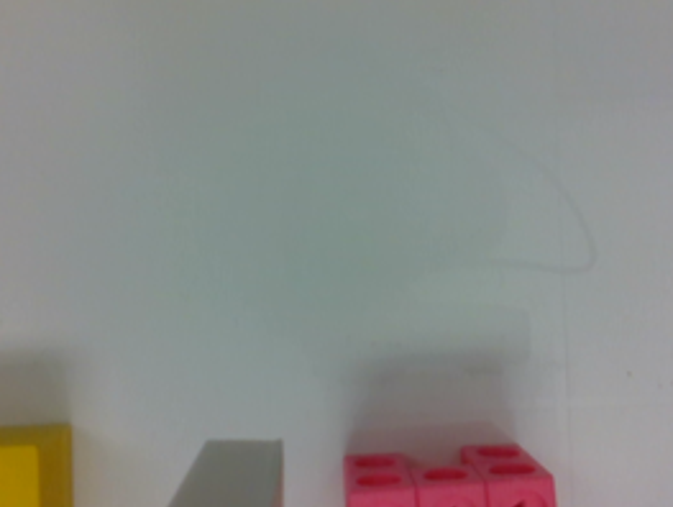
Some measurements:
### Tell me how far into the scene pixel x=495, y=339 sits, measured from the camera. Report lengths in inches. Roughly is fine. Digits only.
10

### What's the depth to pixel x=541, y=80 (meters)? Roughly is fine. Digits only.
0.26

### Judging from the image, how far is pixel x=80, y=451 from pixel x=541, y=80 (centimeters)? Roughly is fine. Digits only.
19

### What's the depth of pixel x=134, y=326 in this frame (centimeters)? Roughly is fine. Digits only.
26

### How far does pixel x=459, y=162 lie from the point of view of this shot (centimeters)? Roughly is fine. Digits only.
26

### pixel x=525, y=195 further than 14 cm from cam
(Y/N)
Y

